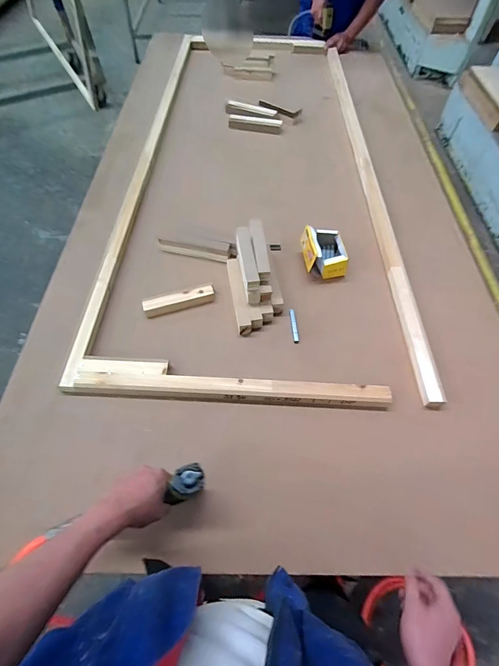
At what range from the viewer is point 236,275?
92.9 centimetres

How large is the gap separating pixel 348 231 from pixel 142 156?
0.783 meters

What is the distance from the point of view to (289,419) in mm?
791

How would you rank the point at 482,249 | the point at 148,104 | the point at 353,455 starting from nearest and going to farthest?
the point at 353,455 → the point at 148,104 → the point at 482,249

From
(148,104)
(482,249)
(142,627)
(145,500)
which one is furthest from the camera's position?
(482,249)

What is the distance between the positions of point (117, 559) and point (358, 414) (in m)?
0.568

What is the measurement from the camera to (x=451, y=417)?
0.777m

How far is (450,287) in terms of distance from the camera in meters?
0.963

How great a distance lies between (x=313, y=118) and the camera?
1416mm

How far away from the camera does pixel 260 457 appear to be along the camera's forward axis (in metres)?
0.766

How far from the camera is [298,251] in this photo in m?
1.027

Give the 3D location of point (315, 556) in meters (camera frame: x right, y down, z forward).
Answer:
(0.139, 0.469, 0.718)

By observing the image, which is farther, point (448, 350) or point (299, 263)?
point (299, 263)

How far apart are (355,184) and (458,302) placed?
0.535 meters

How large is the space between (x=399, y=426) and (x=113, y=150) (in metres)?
1.325

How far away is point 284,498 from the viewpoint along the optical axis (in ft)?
2.475

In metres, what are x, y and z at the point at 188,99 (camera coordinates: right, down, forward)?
(-0.260, -0.989, 1.448)

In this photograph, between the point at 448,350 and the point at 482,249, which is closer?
the point at 448,350

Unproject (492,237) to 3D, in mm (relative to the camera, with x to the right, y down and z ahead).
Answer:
(1501, -591, 2109)

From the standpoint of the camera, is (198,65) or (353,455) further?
(198,65)

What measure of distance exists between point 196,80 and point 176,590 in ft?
5.995

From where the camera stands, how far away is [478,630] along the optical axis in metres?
1.157

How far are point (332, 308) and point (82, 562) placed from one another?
0.739 metres
